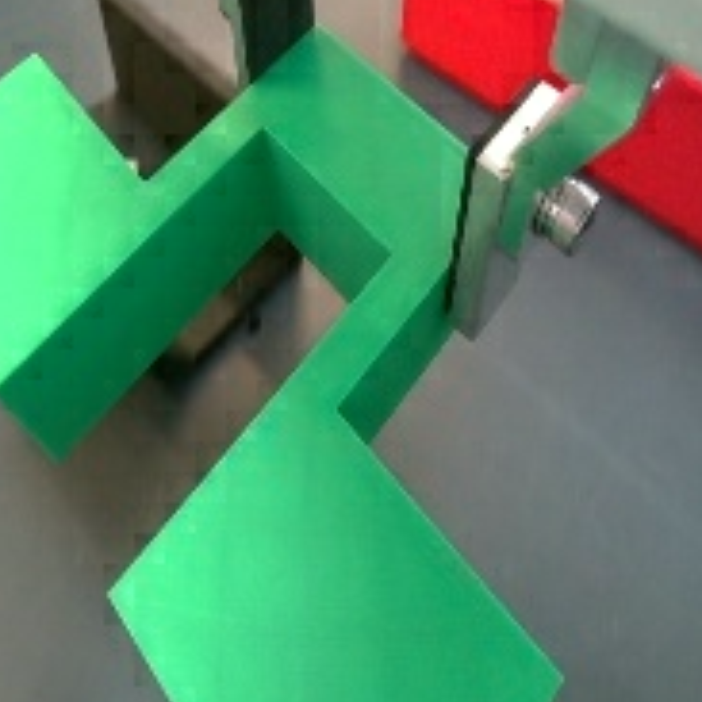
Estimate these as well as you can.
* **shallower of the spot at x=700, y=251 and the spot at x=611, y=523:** the spot at x=611, y=523
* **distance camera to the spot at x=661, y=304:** 25 centimetres
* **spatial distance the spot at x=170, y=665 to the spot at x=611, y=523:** 16 centimetres
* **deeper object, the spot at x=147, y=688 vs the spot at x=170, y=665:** the spot at x=147, y=688
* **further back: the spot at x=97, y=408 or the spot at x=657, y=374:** the spot at x=657, y=374
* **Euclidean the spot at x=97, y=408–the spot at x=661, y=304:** 22 centimetres
